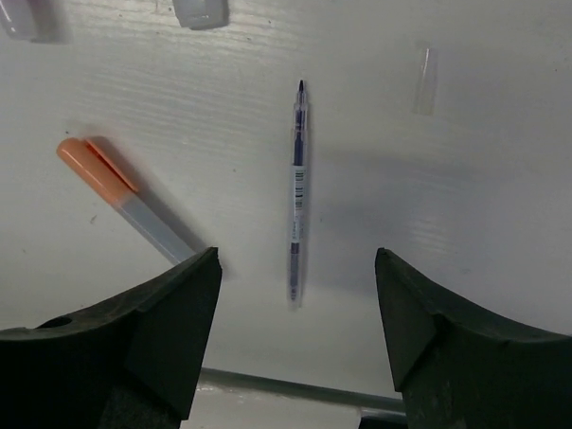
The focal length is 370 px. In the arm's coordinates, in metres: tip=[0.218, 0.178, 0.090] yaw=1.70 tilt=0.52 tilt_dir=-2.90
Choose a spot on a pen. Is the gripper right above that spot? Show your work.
Pen: pixel (80, 155)
Spot straight below the gripper: (311, 196)
Offset right in the picture ≈ -0.125 m
Offset up in the picture ≈ 0.027 m
Picture right, in the arm's axes = (cos(yaw), sin(yaw)) = (cos(1.70), sin(1.70)) = (-0.129, 0.992)
Picture up, in the arm's axes = (-sin(yaw), cos(yaw)) = (-0.992, -0.129)
Move = offset right × picture right + offset up × picture up = -0.125 × (-0.129, 0.992) + 0.027 × (-0.992, -0.129) = (-0.011, -0.127) m
New position = tip + move = (0.218, 0.178) + (-0.011, -0.127) = (0.207, 0.051) m
Distance to move = √((-0.011)² + (-0.127)²) = 0.127 m
Lined up (within 0.02 m)? 0.127 ≥ 0.02, so no
